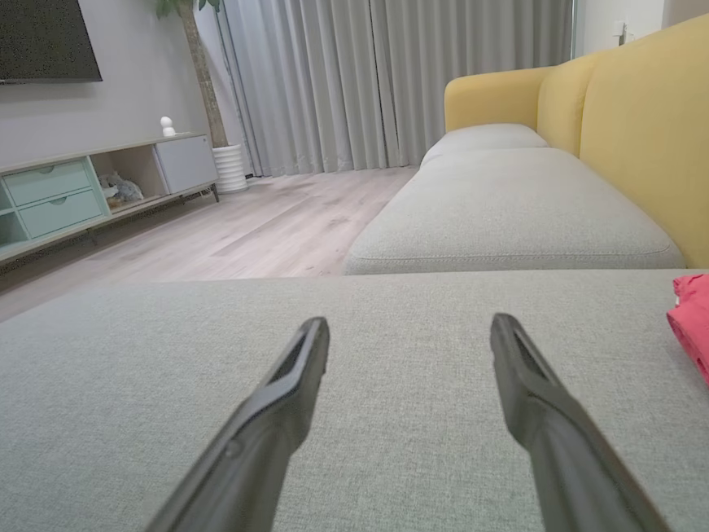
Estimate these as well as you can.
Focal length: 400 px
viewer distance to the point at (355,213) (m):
2.333
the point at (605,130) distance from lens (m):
1.076
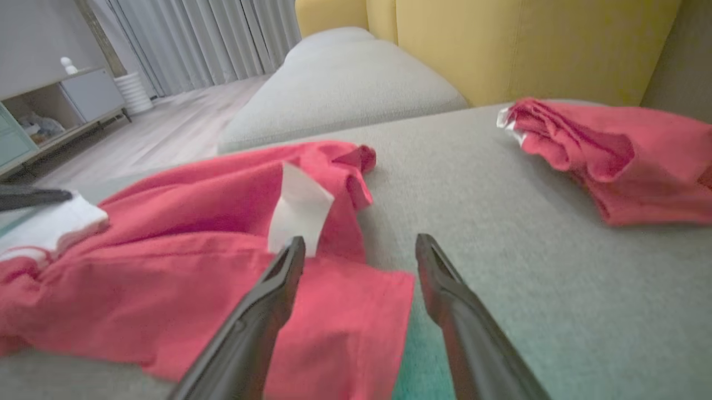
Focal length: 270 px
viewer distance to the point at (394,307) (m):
0.129
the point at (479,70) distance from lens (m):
0.536
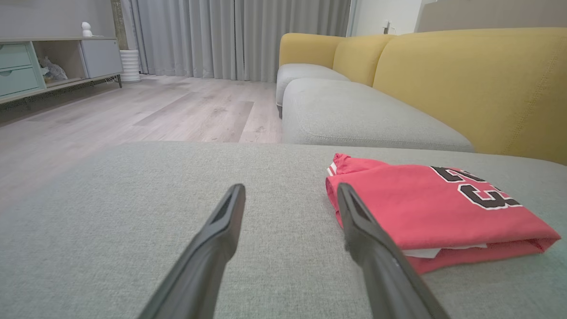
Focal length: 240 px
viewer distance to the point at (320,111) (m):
0.779
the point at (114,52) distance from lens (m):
2.399
